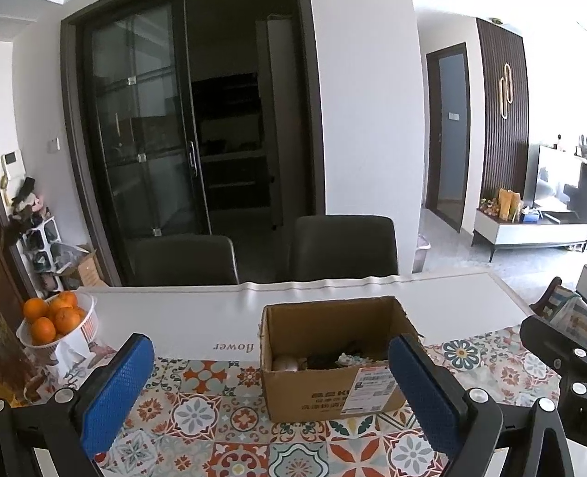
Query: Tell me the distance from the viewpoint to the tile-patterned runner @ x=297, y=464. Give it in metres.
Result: 0.336 m.
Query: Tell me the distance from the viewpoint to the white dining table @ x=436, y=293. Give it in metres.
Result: 0.726 m.
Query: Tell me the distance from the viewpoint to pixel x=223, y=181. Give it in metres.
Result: 3.428 m.
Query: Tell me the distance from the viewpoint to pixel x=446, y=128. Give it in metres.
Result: 3.220 m.
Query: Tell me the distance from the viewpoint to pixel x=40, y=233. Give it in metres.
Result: 1.360 m.
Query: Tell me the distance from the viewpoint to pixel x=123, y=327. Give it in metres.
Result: 0.633 m.
